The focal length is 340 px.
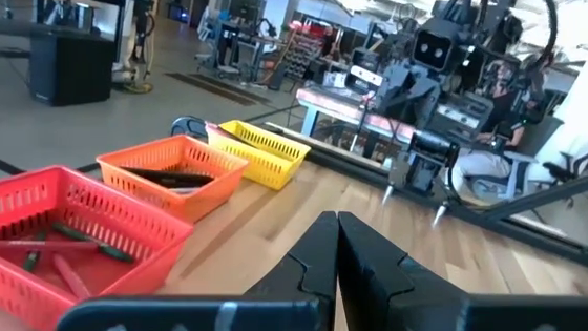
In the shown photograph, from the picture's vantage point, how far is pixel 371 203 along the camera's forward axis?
0.609 metres

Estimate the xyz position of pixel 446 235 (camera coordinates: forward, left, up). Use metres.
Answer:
(0.566, -0.262, -0.120)

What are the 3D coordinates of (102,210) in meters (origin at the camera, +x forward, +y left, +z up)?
(0.321, 0.177, -0.042)

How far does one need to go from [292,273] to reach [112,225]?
30.6cm

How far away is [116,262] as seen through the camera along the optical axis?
30.8 centimetres

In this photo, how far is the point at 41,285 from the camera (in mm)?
204

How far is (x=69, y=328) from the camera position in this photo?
0.035 m

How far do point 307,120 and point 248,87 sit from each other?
155.93 inches

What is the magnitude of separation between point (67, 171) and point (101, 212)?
0.050 metres

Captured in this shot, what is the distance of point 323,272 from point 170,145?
1.460 feet

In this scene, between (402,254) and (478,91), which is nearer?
(402,254)

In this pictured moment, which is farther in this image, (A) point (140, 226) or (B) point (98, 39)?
(B) point (98, 39)

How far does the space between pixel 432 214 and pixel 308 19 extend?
15.042ft

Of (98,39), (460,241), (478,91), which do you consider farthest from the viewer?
(98,39)

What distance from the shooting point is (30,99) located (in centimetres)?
294.1

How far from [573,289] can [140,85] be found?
14.507ft

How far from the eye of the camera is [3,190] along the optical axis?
287 millimetres

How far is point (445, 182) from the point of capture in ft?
2.263

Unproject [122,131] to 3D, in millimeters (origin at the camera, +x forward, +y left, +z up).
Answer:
(2828, 1391, 273)

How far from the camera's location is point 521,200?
0.625 metres

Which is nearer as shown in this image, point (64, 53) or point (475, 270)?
point (475, 270)

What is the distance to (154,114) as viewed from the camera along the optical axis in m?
3.428

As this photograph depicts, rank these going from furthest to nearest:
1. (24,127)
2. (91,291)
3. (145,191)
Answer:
(24,127), (145,191), (91,291)
